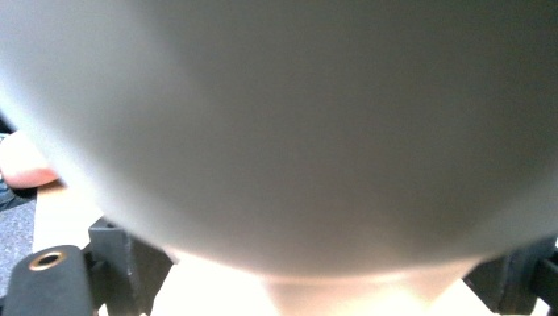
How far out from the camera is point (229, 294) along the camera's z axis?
213mm

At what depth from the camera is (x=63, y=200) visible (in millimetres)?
279

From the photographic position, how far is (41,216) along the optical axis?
26.5 centimetres

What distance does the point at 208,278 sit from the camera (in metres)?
0.222

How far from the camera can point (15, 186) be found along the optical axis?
27.8 cm

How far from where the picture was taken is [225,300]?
209 mm
